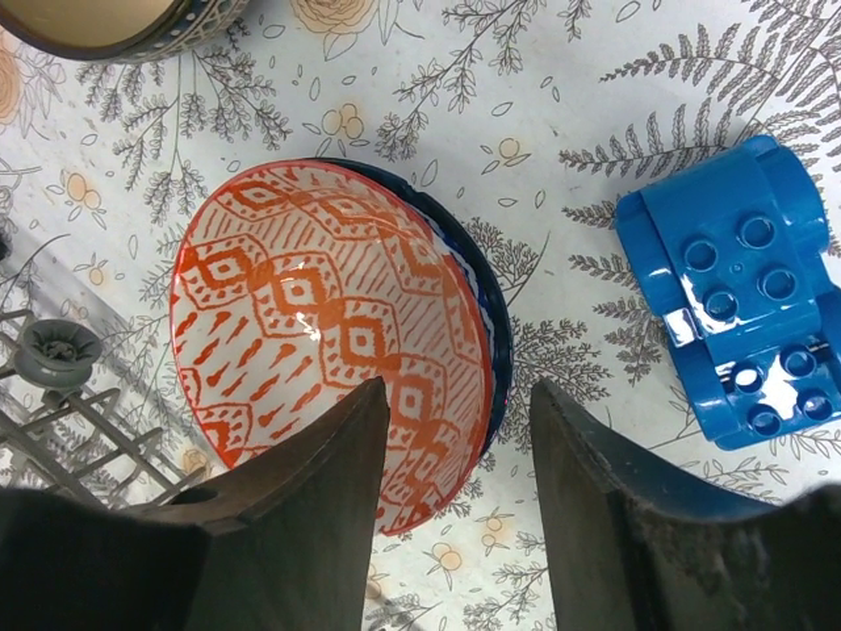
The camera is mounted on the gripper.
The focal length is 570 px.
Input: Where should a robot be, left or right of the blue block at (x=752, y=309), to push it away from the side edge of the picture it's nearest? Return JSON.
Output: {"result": "right"}
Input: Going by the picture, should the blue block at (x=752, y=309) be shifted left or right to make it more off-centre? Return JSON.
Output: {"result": "right"}
